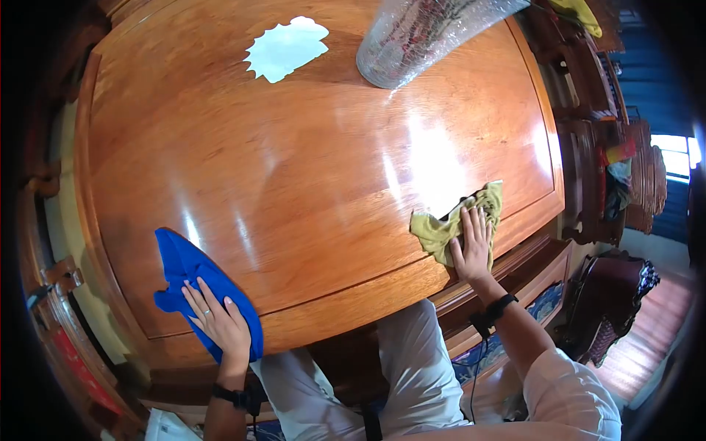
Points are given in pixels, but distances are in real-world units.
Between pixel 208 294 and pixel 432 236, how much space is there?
17.08 inches

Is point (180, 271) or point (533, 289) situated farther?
point (533, 289)

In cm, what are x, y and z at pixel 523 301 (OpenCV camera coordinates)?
(63.9, 32.7, 67.4)

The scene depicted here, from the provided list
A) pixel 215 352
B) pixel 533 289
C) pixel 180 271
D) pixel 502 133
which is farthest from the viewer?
pixel 533 289

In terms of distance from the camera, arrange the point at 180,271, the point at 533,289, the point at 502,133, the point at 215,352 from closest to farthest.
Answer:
the point at 180,271
the point at 215,352
the point at 502,133
the point at 533,289

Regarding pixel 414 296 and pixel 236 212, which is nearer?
pixel 236 212

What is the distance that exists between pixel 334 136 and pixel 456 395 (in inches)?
23.89

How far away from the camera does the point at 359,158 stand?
376mm

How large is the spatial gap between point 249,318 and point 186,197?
0.244m

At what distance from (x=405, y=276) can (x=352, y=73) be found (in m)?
0.400

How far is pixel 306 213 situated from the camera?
36.5cm

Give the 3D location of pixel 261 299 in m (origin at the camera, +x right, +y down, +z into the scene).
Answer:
(-0.179, 0.146, 0.362)

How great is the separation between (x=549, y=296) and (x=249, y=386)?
4.440 ft

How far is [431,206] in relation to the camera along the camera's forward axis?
0.427m

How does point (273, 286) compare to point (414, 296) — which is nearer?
point (273, 286)

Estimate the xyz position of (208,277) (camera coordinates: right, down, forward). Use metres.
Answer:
(-0.268, 0.104, 0.322)

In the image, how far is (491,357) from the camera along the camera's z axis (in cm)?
66.3

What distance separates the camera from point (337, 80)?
13.51 inches

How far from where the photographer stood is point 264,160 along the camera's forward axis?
13.19 inches

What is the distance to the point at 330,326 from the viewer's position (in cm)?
40.8

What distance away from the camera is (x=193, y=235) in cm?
31.5

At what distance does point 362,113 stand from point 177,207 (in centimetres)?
37.1

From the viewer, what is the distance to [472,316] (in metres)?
0.407
